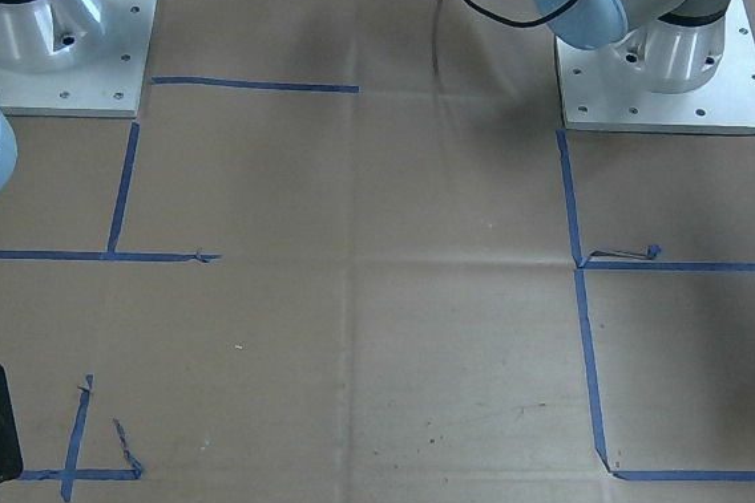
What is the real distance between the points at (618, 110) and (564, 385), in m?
0.372
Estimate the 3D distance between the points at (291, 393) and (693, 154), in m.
0.543
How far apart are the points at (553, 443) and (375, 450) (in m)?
0.168
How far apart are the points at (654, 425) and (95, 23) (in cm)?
77.6
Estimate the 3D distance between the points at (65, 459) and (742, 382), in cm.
65.4
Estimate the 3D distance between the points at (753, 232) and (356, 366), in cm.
46.3
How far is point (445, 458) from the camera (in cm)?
87.0
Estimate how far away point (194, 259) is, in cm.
95.9
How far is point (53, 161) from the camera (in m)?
1.023
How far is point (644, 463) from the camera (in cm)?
87.1
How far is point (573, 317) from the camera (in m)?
0.950
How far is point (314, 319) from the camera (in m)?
0.937
